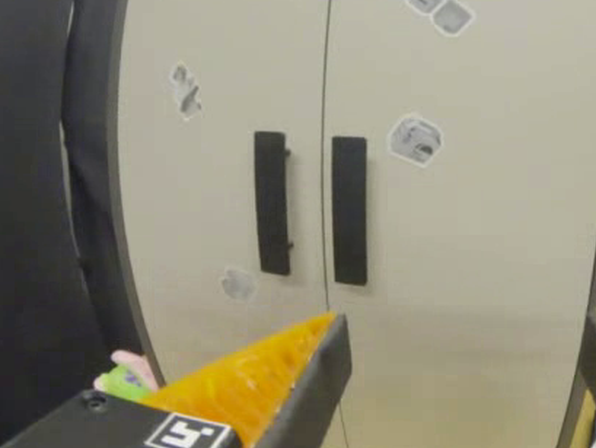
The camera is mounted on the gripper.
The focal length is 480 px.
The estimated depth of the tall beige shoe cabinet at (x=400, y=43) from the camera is 0.37 m.
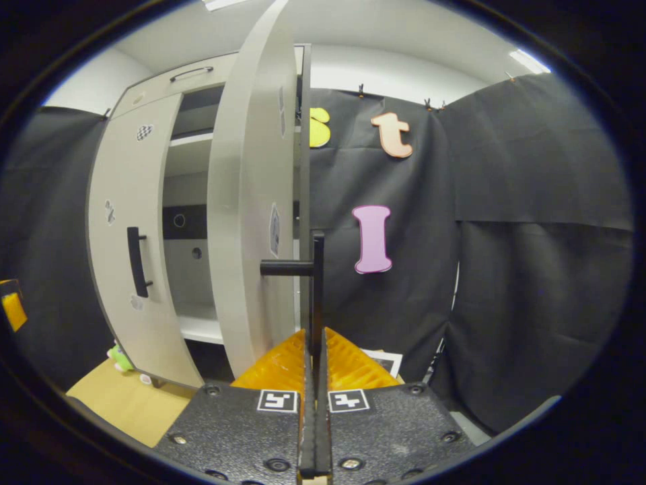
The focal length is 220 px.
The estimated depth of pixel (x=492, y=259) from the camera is 0.73 m.
